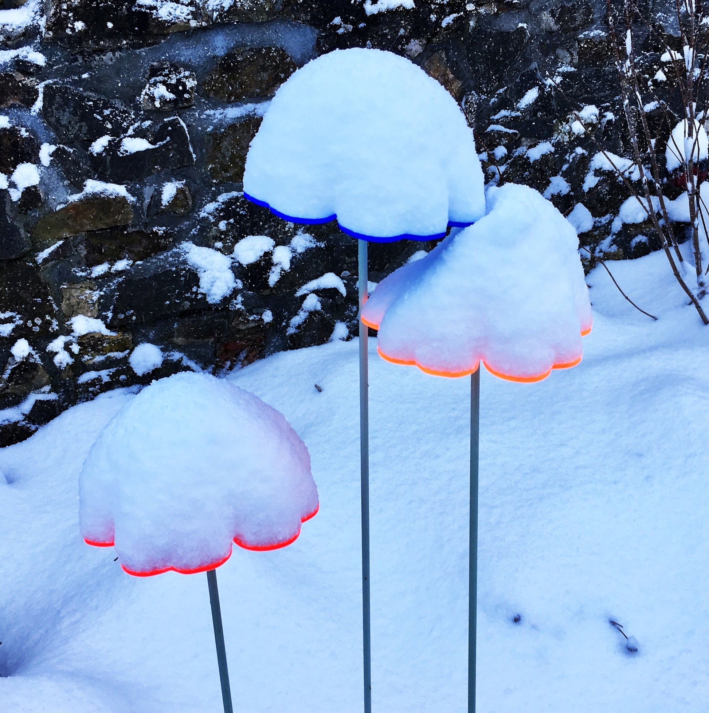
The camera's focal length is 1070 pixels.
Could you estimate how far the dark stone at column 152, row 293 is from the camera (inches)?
50.3 in
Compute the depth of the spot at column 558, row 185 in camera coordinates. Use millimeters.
1534 mm
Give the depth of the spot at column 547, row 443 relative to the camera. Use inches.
48.4 in
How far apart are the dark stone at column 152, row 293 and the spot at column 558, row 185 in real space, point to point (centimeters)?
61.6 cm
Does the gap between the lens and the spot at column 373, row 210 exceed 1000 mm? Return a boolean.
false
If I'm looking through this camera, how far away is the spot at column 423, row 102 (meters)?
0.701 m
